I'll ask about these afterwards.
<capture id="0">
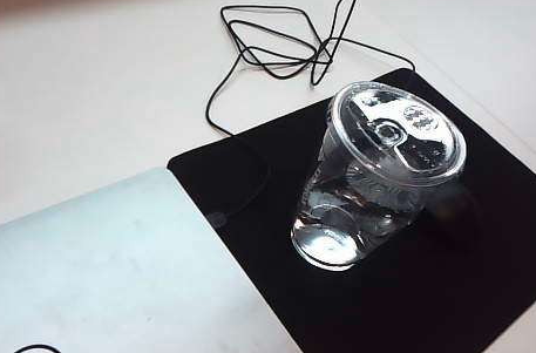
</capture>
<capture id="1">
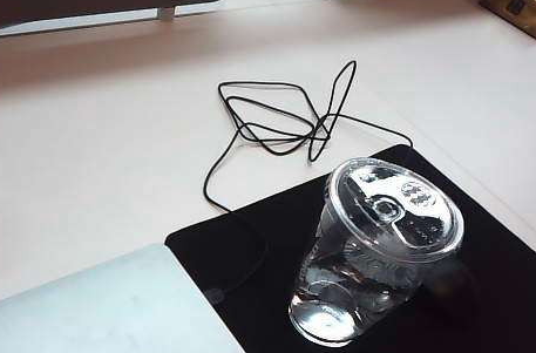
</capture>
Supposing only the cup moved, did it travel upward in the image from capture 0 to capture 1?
no

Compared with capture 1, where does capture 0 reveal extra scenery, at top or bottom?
bottom

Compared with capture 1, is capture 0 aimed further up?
no

